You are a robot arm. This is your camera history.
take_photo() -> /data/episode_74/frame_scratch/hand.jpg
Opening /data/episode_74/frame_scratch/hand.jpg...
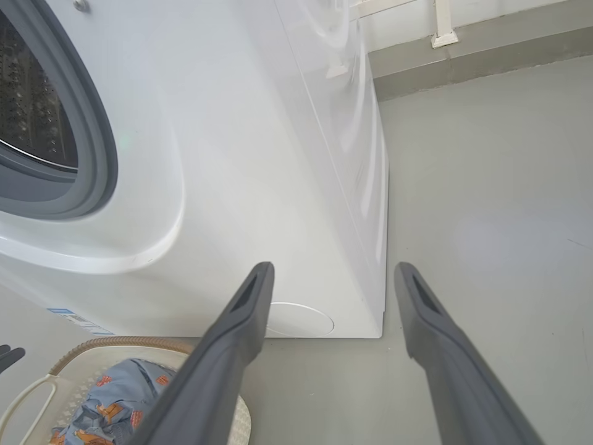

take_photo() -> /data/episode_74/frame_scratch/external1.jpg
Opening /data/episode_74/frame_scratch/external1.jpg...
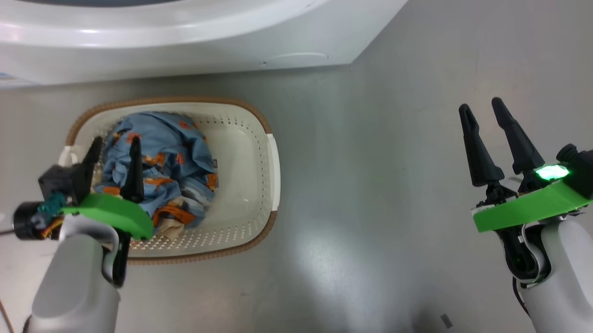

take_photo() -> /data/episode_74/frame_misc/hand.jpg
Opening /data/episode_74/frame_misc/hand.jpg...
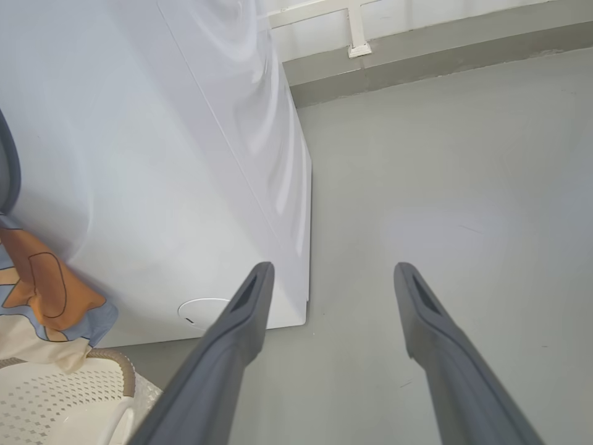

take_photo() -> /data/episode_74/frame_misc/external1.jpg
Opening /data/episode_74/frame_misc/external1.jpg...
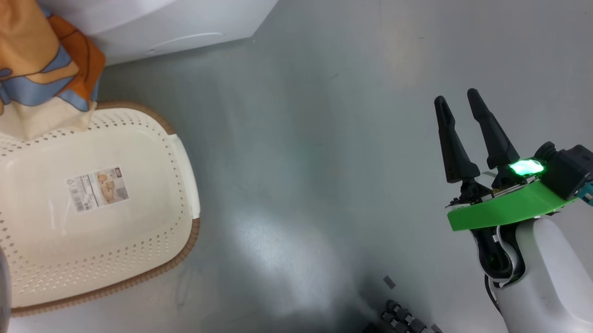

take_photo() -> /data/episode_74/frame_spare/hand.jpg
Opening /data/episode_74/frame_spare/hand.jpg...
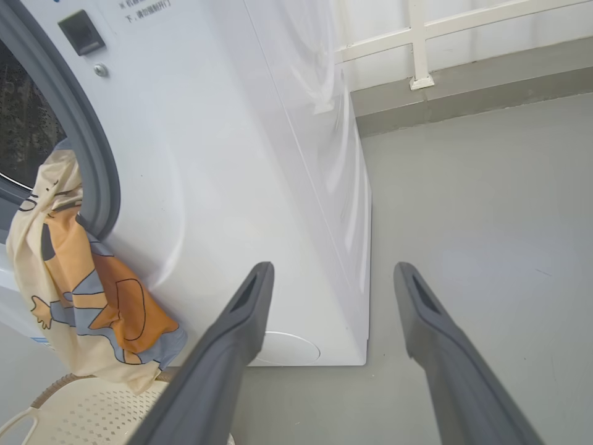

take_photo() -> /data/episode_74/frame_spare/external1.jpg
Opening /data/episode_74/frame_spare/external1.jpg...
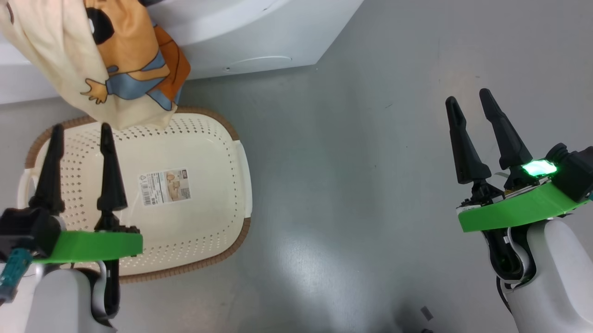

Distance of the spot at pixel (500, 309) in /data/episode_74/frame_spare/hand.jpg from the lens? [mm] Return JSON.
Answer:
{"result_mm": 396}
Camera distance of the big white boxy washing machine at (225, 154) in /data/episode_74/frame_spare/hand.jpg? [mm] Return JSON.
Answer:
{"result_mm": 203}
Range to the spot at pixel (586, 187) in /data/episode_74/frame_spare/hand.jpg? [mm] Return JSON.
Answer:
{"result_mm": 483}
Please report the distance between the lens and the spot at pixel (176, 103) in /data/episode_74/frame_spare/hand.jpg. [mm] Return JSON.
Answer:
{"result_mm": 187}
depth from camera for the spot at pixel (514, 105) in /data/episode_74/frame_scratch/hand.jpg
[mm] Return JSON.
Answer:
{"result_mm": 599}
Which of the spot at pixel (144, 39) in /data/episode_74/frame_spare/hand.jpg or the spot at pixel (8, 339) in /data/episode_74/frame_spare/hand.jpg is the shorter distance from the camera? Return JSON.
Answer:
{"result": "spot at pixel (144, 39) in /data/episode_74/frame_spare/hand.jpg"}
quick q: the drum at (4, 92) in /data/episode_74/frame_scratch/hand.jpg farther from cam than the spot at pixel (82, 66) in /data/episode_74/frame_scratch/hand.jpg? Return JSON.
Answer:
{"result": true}
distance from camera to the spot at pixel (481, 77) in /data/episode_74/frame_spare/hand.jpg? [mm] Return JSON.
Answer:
{"result_mm": 776}
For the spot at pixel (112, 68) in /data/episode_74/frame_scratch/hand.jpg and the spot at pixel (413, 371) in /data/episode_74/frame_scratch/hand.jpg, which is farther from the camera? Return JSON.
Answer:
{"result": "spot at pixel (413, 371) in /data/episode_74/frame_scratch/hand.jpg"}
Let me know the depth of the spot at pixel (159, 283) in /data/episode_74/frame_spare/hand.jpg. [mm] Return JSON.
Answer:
{"result_mm": 330}
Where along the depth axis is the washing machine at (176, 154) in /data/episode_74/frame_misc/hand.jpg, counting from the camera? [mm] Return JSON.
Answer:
{"result_mm": 220}
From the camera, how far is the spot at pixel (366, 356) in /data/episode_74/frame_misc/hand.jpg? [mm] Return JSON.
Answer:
{"result_mm": 379}
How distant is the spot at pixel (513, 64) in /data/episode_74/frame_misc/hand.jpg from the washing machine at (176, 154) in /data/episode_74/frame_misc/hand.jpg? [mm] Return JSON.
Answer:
{"result_mm": 912}
